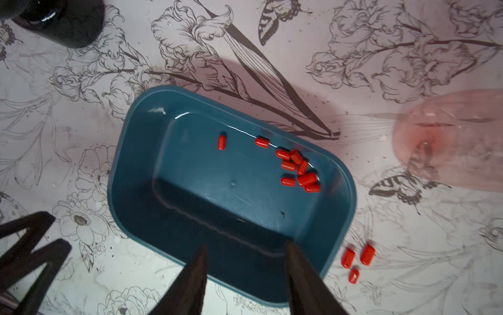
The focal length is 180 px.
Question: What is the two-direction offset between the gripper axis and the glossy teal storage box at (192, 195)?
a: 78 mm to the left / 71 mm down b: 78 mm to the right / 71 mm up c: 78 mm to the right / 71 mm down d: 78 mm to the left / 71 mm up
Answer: a: 78 mm to the left / 71 mm down

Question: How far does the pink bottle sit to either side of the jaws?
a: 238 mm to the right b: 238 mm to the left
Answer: a: 238 mm to the right

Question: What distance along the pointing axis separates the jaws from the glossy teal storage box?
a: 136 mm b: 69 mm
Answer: a: 136 mm

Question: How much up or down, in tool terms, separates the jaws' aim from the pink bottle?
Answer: 12 mm up

